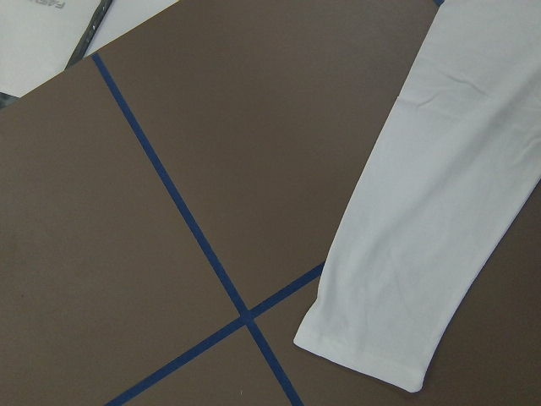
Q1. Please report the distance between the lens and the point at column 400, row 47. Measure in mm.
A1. It's roughly 475 mm from the lens.

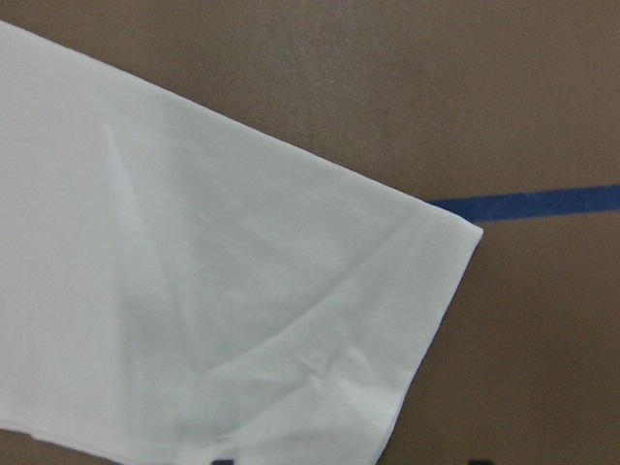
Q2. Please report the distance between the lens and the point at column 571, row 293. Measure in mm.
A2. It's roughly 172 mm from the lens.

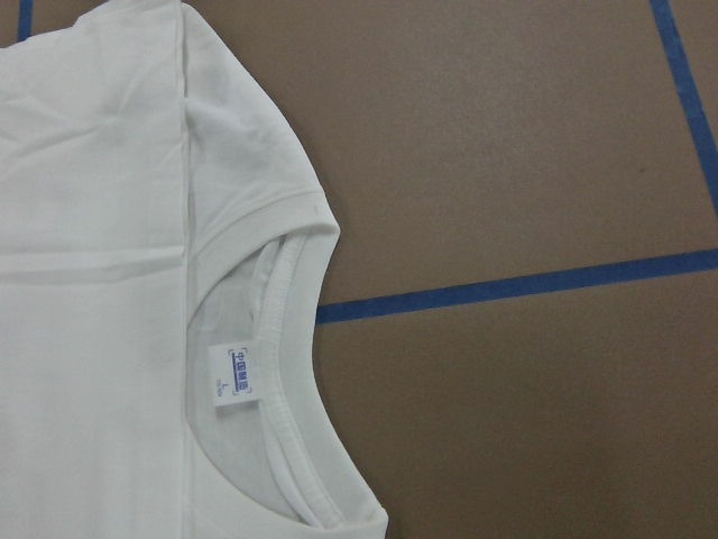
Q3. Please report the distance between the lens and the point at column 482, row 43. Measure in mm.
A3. It's roughly 299 mm from the lens.

